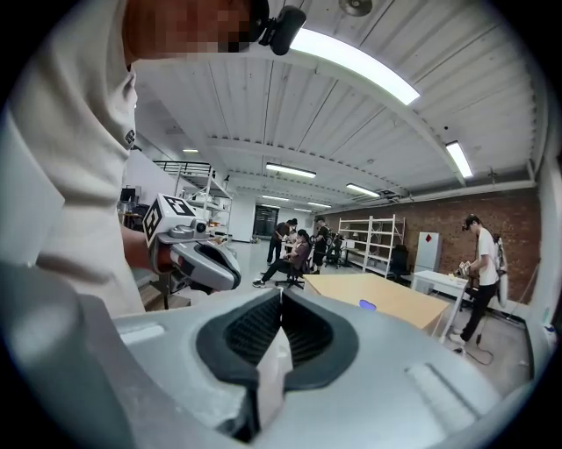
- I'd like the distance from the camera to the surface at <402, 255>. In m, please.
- Around 2.94 m.
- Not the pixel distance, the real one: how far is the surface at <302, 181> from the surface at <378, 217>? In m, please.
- Around 3.33 m.
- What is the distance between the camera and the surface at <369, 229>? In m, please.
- Around 4.29 m.
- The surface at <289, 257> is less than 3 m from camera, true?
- Yes.
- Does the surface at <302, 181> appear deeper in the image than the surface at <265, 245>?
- No.
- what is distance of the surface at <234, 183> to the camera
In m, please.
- Around 5.12 m.
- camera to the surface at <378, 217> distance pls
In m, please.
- Around 4.59 m.
